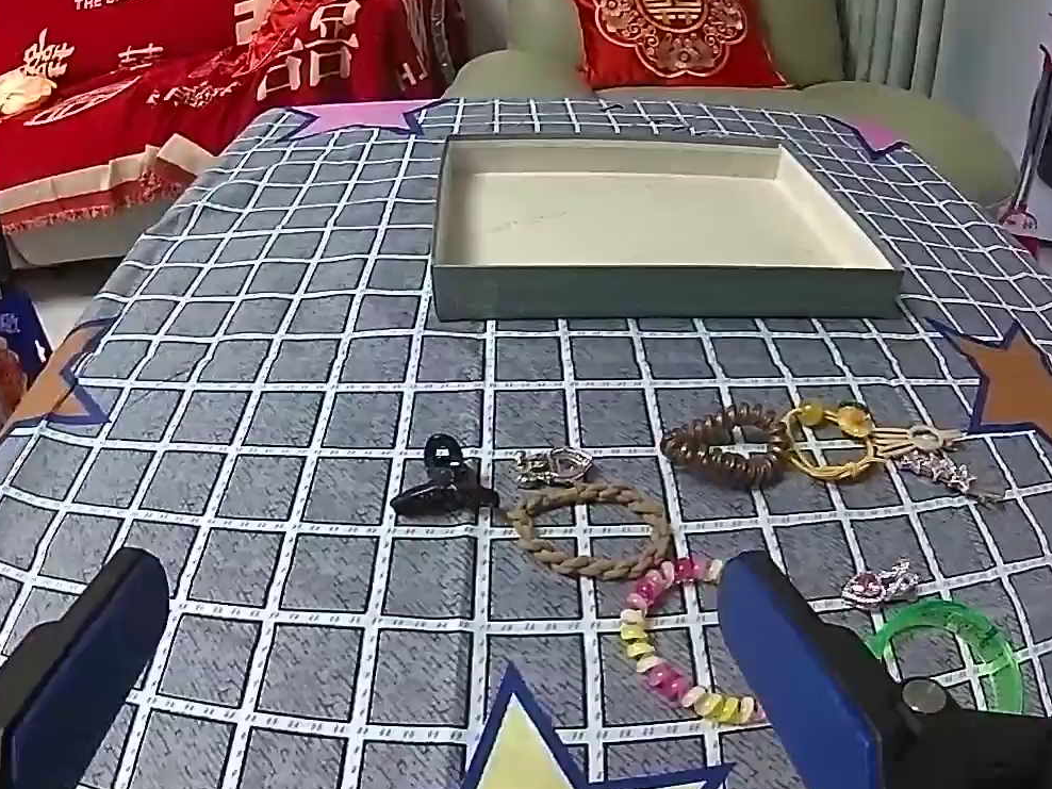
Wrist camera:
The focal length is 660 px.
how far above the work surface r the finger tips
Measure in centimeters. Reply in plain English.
I'd estimate 10.3cm.

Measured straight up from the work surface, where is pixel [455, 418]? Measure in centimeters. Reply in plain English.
Its height is 0.0cm.

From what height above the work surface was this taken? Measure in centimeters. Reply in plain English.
It's 21.3cm up.

